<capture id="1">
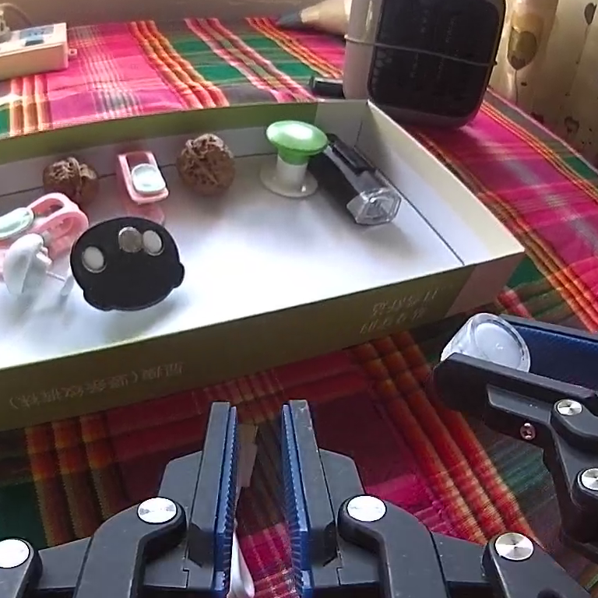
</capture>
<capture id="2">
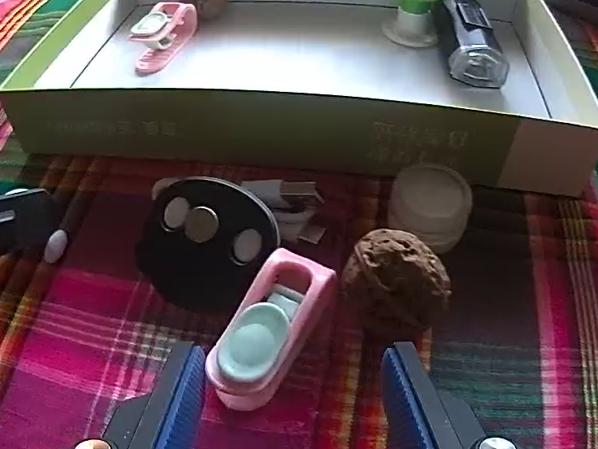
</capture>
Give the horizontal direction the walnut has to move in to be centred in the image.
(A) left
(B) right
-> A
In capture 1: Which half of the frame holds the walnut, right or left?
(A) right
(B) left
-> B
